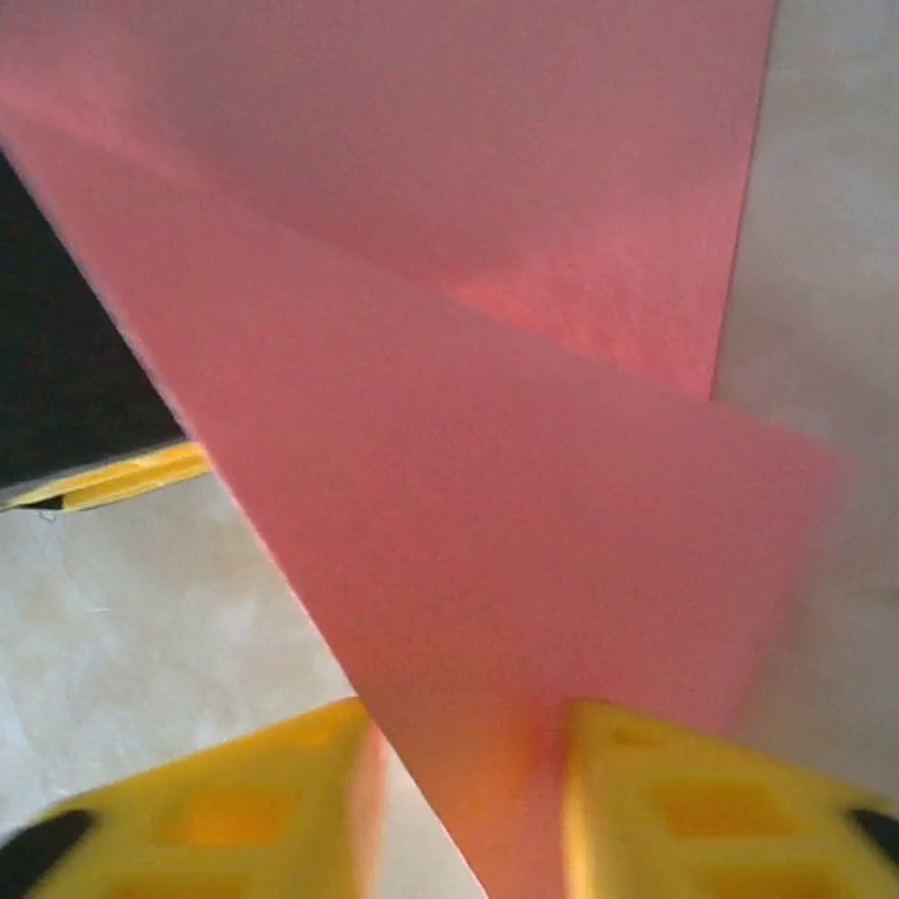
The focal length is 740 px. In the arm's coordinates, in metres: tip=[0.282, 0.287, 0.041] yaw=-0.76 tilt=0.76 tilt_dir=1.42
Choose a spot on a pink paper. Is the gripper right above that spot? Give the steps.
Pink paper: pixel (587, 122)
Going straight down, the gripper lands at: (478, 733)
Error right in the picture: about 0.014 m
Error up in the picture: about 0.089 m
Picture right, in the arm's axes = (cos(yaw), sin(yaw)) = (cos(-0.76), sin(-0.76)) = (0.725, -0.689)
Picture up, in the arm's axes = (-sin(yaw), cos(yaw)) = (0.689, 0.725)
Move = error right * picture right + error up * picture up = 0.014 * (0.725, -0.689) + 0.089 * (0.689, 0.725) = (0.071, 0.055) m
Goal = tip + move = (0.282, 0.287) + (0.071, 0.055) = (0.353, 0.342) m
Distance to move = sqrt(0.071^2 + 0.055^2) = 0.090 m
Lined up (within 0.02 m)? 0.090 >= 0.02, so no
